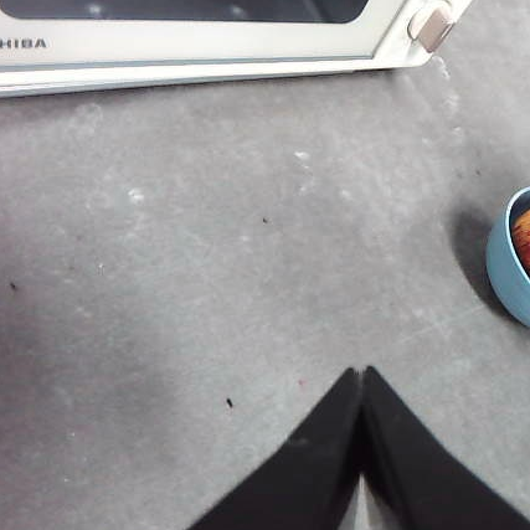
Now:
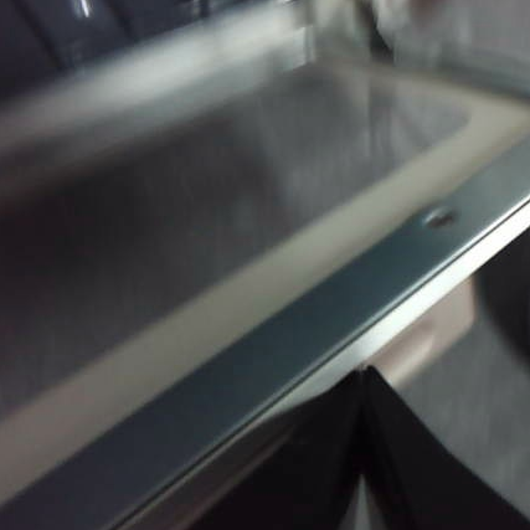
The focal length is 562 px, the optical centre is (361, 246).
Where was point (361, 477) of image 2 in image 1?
on the gripper
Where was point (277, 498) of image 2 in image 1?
on the gripper
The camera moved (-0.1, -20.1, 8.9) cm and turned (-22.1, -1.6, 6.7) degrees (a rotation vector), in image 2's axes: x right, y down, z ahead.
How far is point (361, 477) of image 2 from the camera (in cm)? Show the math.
Match in image 1: it moves with the camera, so can't triangulate
Depth by eye ≈ 11.3 cm
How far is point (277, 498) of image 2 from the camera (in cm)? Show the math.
Match in image 1: it moves with the camera, so can't triangulate
Depth by eye ≈ 7.5 cm
